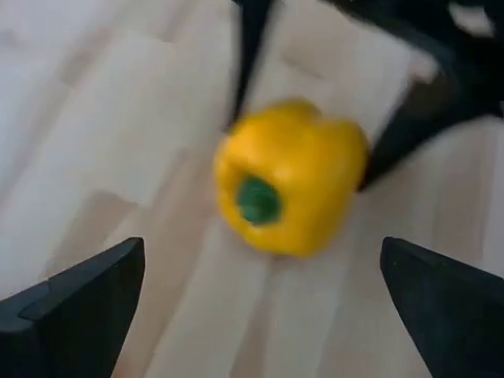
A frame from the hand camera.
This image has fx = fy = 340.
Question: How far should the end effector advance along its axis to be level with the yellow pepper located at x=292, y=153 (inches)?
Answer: ~3.1 in

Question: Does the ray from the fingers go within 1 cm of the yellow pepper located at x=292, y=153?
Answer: No

